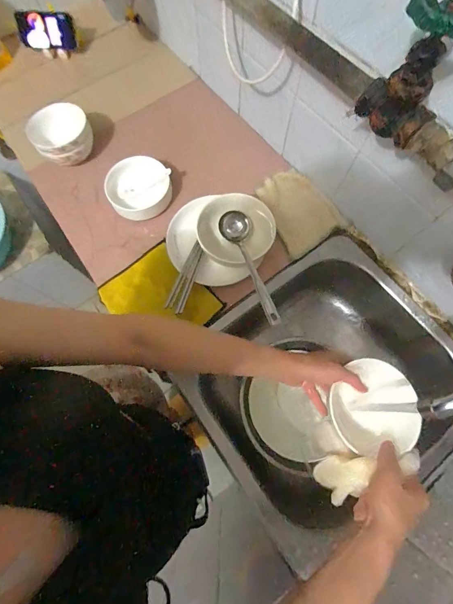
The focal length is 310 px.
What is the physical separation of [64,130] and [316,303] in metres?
0.619

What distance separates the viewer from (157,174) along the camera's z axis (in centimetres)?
59.7

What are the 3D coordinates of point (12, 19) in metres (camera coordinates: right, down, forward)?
(-0.535, -0.708, 0.689)

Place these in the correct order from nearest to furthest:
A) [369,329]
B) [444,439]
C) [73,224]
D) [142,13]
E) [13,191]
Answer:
1. [444,439]
2. [73,224]
3. [369,329]
4. [142,13]
5. [13,191]

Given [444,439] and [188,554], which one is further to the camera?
[188,554]

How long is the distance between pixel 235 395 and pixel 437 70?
1.814 ft

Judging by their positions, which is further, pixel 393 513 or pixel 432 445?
pixel 432 445

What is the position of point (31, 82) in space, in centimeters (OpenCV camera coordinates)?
(-50.8, -57.4, 73.6)

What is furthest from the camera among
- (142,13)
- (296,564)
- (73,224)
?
(142,13)

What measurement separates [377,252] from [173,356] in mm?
432

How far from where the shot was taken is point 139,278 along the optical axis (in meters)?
0.562

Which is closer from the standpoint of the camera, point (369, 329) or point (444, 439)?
point (444, 439)

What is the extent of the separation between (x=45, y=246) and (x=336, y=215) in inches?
34.29

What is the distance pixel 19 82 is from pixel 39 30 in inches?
5.30

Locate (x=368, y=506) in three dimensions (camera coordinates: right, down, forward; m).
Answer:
(0.156, 0.223, 0.383)

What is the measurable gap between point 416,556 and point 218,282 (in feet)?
1.366

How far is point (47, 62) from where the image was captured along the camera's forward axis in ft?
2.340

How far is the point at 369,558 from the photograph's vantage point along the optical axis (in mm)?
337

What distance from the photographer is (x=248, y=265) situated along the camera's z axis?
1.750 feet

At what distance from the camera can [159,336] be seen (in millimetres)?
354

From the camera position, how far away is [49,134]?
0.552m

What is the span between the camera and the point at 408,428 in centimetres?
46.1

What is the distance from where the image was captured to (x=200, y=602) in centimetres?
66.9
